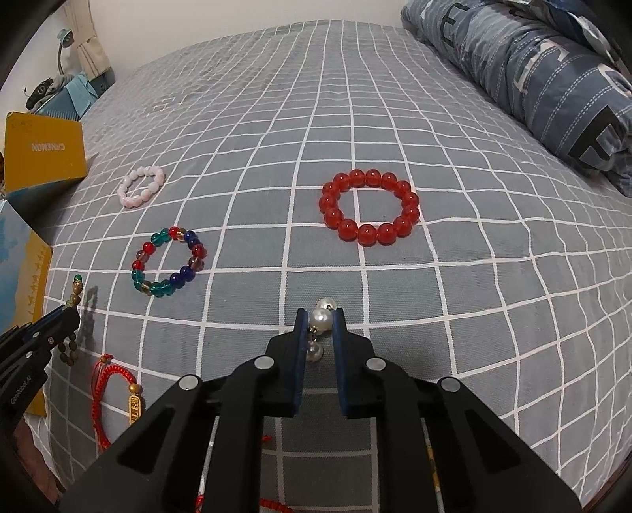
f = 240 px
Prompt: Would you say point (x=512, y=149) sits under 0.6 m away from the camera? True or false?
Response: True.

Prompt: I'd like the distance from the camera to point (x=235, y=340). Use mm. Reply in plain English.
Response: Seen from the camera, point (x=235, y=340) lies at a depth of 128 mm.

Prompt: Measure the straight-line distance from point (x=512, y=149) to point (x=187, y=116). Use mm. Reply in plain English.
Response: The distance from point (x=512, y=149) to point (x=187, y=116) is 503 mm.

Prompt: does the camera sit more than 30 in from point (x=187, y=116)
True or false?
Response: False.

